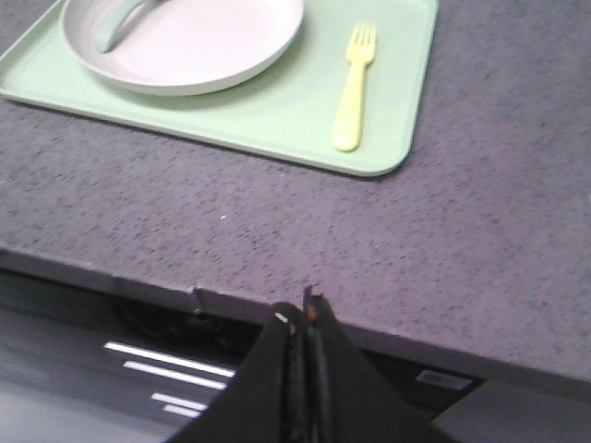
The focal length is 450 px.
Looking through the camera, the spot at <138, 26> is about 46cm away.
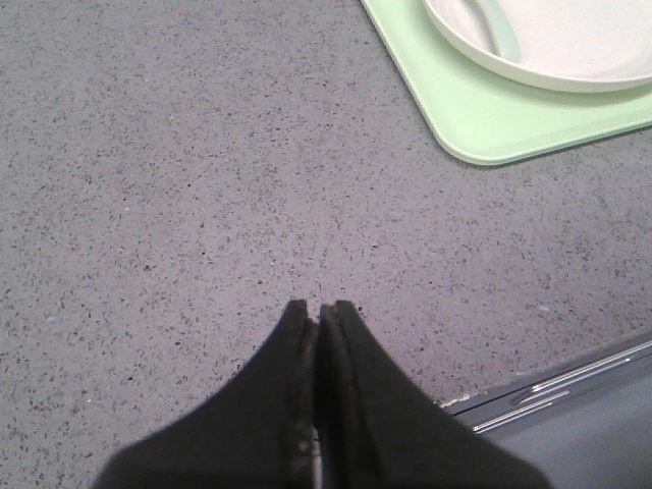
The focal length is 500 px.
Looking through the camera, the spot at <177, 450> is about 6cm away.
